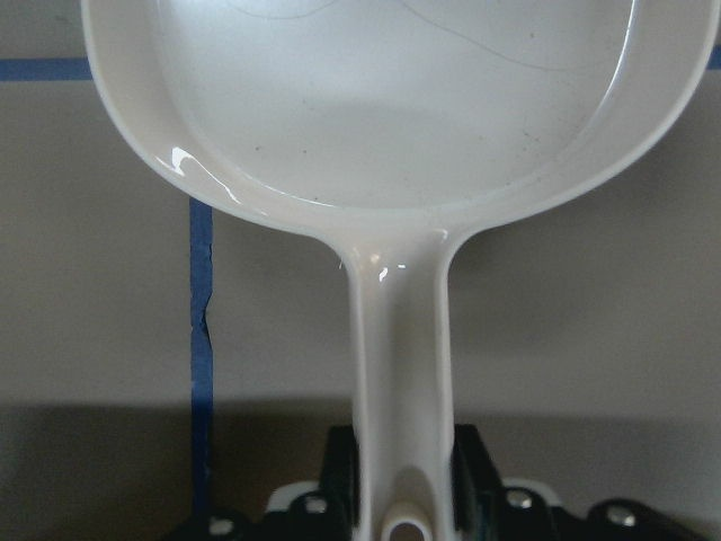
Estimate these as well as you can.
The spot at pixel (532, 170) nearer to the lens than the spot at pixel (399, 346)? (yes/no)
no
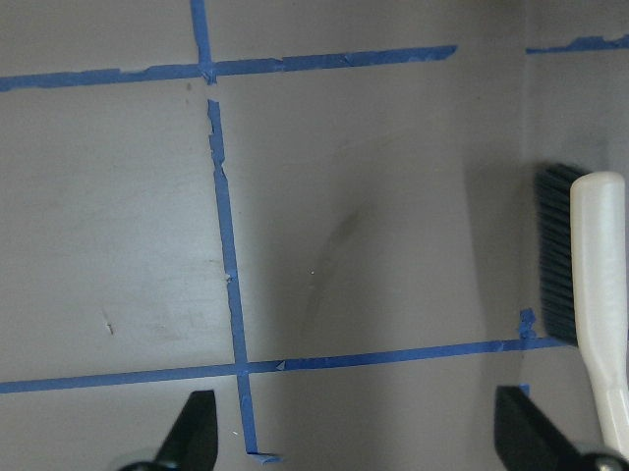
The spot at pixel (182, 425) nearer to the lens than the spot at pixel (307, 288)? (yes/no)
yes
